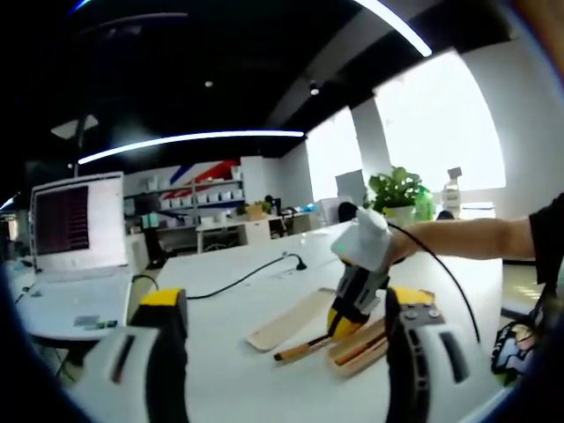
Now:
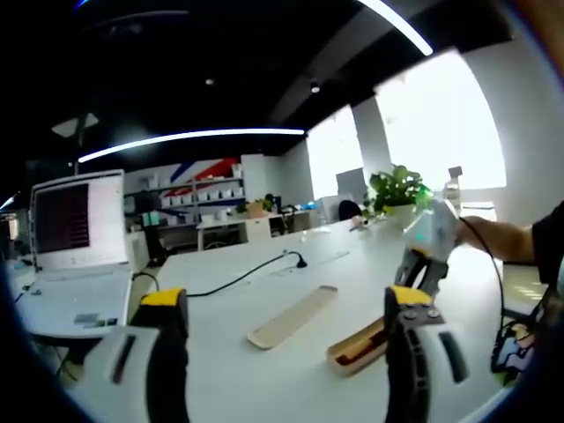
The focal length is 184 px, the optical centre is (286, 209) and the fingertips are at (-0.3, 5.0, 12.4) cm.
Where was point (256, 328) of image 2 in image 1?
[256, 330]
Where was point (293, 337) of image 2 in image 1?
[291, 339]
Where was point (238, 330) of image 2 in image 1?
[237, 332]
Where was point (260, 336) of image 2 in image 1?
[259, 338]
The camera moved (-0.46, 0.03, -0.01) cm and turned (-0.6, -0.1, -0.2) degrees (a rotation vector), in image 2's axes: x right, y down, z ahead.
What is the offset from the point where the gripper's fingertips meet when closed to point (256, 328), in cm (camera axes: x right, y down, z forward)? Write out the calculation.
In image 1: (256, 330)
Lens distortion: too large to triangulate
Estimated depth ≈ 29.3 cm
Right of the camera ≈ -5.6 cm
Down from the camera ≈ 22.4 cm
Offset = (right, down, depth) − fingertips = (-5.6, 22.4, 29.3) − (-0.3, 5.0, 12.4) = (-5.3, 17.4, 16.9) cm
Is that point where the fingertips would close? no
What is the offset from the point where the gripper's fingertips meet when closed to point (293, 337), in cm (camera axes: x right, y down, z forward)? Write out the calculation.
In image 1: (291, 339)
Lens distortion: too large to triangulate
Estimated depth ≈ 25.9 cm
Right of the camera ≈ 1.1 cm
Down from the camera ≈ 21.7 cm
Offset = (right, down, depth) − fingertips = (1.1, 21.7, 25.9) − (-0.3, 5.0, 12.4) = (1.4, 16.7, 13.5) cm
Is that point where the fingertips would close? no
